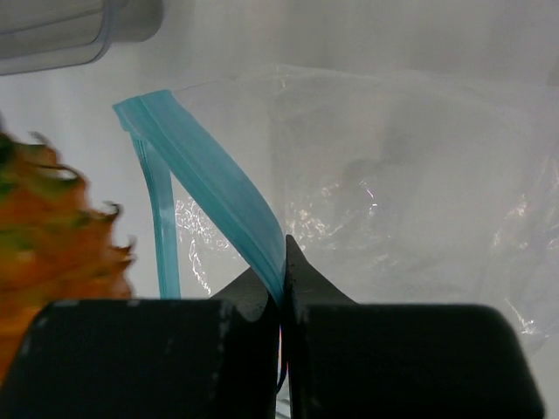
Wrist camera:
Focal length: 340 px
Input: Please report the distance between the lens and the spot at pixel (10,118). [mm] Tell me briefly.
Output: The z-distance from the camera to the spot at pixel (10,118) is 482 mm.
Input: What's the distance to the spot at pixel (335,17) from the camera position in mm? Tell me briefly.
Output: The camera sees the spot at pixel (335,17) at a depth of 268 mm.
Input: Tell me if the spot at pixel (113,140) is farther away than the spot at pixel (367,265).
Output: yes
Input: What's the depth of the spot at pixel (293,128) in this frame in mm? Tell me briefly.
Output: Along the camera's viewing axis, the spot at pixel (293,128) is 301 mm out.
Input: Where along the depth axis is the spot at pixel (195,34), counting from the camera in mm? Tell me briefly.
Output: In camera coordinates, the spot at pixel (195,34) has a depth of 324 mm.
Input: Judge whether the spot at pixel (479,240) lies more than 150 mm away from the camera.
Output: yes
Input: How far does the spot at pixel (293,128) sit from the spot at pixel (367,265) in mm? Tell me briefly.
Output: distance from the spot at pixel (367,265) to the spot at pixel (293,128) is roughly 140 mm
